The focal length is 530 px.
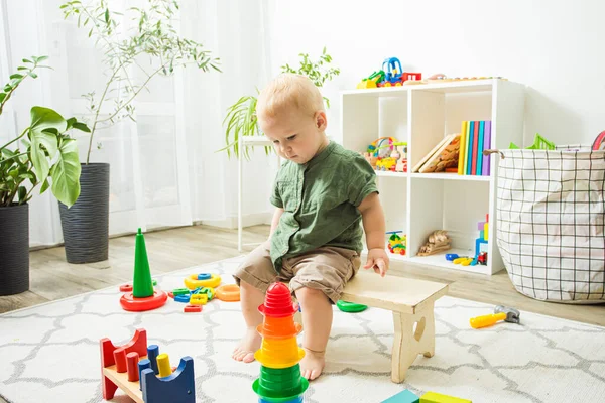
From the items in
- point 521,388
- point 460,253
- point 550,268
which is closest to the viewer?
point 521,388

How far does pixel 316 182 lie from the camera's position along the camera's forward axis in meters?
1.37

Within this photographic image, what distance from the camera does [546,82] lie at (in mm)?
2275

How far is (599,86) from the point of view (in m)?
2.14

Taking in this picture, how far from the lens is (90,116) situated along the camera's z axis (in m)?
2.74

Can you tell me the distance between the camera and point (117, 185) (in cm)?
288

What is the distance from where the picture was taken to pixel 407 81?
2.45 meters

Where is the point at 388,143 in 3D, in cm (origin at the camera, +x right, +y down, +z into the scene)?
(45, -30, 274)

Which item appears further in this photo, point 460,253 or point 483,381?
point 460,253

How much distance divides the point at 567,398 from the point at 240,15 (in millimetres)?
2848

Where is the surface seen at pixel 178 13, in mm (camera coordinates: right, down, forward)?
(-716, -1090, 3047)

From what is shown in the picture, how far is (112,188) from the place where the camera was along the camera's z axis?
2873 millimetres

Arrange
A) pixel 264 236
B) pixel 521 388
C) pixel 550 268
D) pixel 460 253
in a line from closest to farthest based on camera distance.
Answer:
1. pixel 521 388
2. pixel 550 268
3. pixel 460 253
4. pixel 264 236

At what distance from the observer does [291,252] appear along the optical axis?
1.37m

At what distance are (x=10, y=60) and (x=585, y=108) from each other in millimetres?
2554

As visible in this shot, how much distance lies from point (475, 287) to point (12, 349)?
1.56 meters

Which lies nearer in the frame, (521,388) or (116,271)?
(521,388)

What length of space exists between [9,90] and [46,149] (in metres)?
0.31

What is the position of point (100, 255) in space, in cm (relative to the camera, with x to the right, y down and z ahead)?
(-93, 25, 241)

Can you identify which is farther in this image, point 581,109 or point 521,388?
point 581,109

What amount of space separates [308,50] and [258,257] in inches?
79.7

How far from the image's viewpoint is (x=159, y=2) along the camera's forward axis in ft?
9.42

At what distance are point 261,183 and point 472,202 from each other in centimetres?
141
